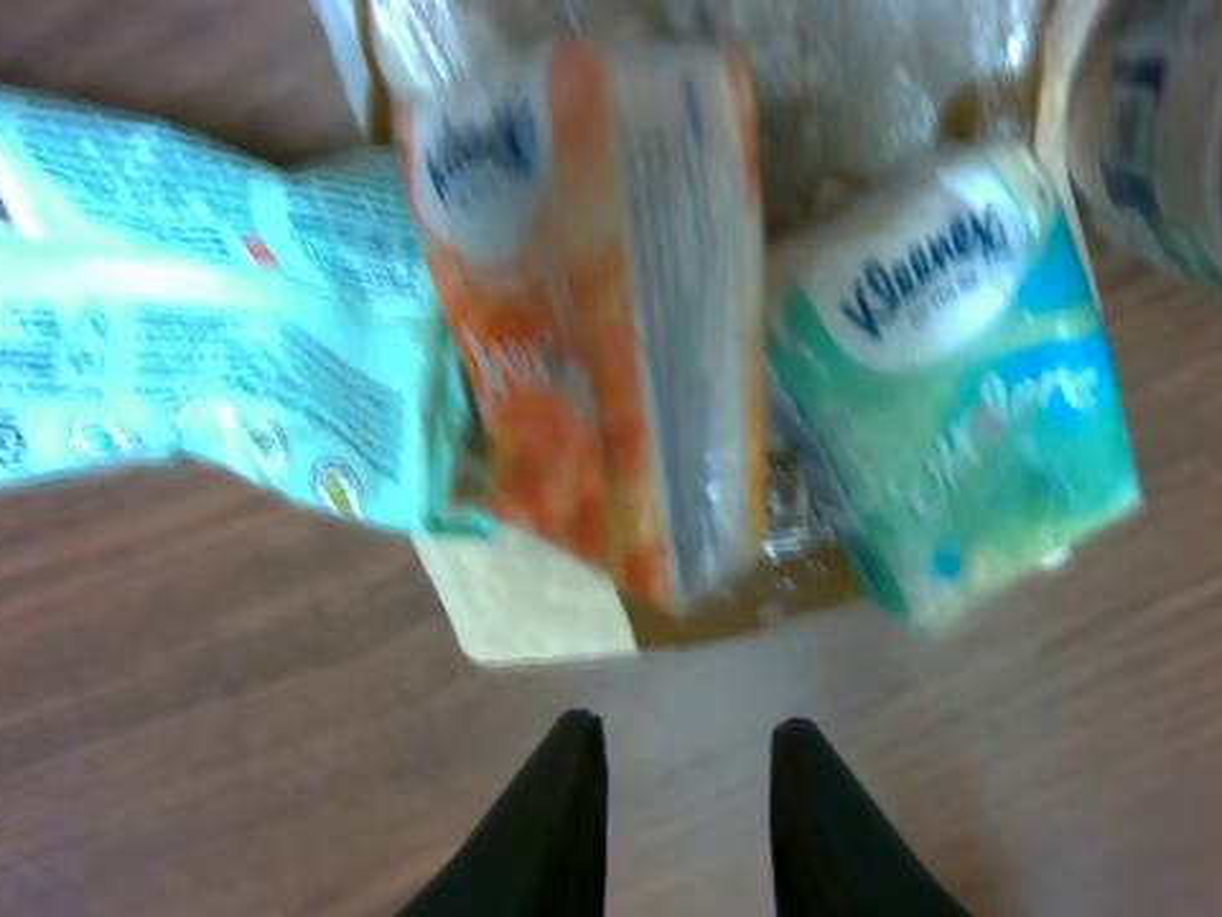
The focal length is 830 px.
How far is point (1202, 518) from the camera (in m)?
0.209
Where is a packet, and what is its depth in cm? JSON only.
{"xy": [950, 408], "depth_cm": 13.5}
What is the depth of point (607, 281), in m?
0.107
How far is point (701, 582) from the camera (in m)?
0.121
